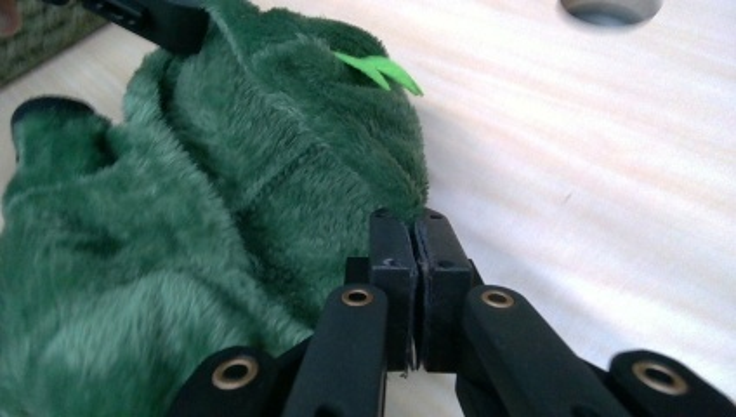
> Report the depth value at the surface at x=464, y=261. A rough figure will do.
That's 8 centimeters.
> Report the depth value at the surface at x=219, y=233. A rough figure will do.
That's 11 centimeters.
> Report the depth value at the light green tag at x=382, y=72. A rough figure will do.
That's 12 centimeters.
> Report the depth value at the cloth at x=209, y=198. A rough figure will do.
That's 12 centimeters.
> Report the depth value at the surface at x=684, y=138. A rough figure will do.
That's 16 centimeters.
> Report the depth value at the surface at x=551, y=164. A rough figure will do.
That's 16 centimeters.
